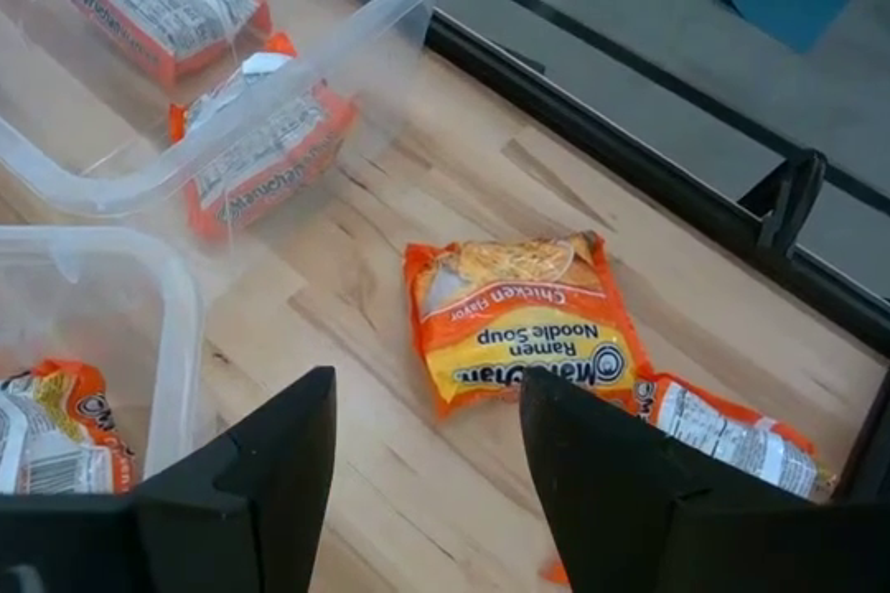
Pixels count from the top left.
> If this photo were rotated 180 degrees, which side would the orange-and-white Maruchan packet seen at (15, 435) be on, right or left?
right
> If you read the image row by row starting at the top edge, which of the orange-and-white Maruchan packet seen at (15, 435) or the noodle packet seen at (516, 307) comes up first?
the noodle packet
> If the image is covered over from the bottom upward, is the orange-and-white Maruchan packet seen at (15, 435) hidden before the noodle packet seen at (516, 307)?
yes
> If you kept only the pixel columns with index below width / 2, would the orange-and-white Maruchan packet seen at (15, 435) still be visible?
yes
